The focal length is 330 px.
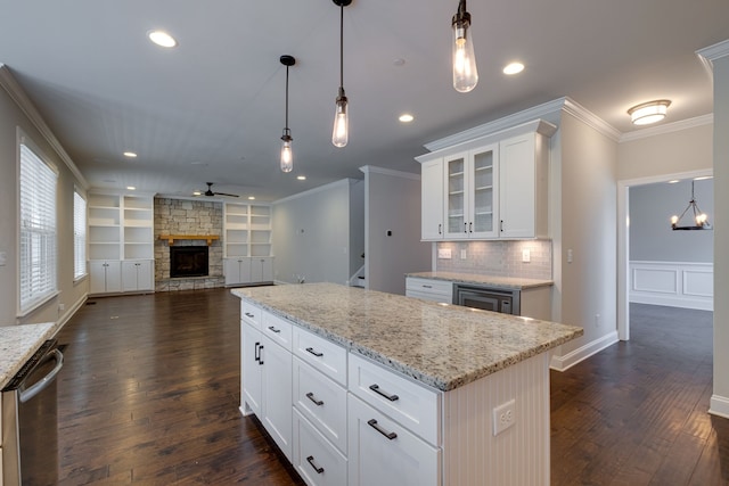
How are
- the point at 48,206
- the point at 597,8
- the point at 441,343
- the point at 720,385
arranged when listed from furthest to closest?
the point at 48,206 → the point at 720,385 → the point at 597,8 → the point at 441,343

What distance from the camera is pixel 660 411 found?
2471 mm

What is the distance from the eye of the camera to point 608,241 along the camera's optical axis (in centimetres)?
398

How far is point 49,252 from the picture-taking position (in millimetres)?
4422

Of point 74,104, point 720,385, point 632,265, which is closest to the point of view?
point 720,385

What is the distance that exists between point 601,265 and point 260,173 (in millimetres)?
5668

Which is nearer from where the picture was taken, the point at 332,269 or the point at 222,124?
the point at 222,124

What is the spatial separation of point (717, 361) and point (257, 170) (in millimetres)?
6285

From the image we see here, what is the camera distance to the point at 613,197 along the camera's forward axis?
4.08 metres

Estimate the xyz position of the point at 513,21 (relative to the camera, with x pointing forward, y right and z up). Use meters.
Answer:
(2.05, 0.91, 1.37)

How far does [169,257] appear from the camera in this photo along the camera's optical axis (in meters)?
9.16

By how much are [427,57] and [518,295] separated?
2119 mm

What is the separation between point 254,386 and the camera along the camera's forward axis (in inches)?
89.0

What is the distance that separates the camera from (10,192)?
295 centimetres

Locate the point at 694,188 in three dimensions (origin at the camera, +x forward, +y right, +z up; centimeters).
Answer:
(615, 609, 101)

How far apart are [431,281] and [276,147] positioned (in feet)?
9.48

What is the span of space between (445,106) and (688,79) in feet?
6.47

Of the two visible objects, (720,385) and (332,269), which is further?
(332,269)

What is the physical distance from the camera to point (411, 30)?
2154 mm

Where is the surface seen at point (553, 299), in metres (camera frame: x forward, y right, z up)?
(3.31, 1.88, -0.57)

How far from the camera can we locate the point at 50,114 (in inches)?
139

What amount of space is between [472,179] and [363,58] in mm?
1887

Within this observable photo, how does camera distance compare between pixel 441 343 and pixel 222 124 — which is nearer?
pixel 441 343
